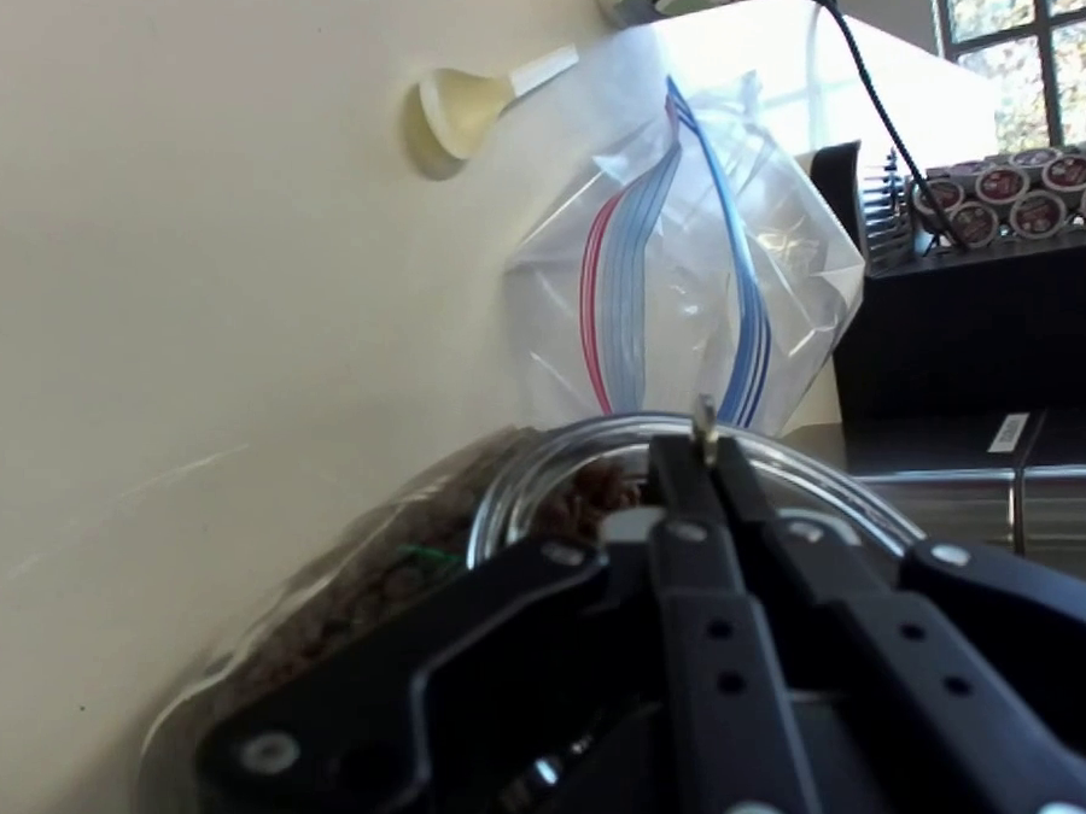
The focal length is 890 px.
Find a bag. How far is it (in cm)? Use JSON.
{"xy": [682, 282], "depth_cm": 35.0}
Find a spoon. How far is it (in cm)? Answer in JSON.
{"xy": [467, 98], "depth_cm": 35.4}
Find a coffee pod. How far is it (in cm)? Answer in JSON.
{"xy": [1040, 212], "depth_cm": 91.8}
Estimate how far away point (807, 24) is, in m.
0.784
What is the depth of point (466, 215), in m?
0.359
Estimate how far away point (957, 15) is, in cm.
374.9
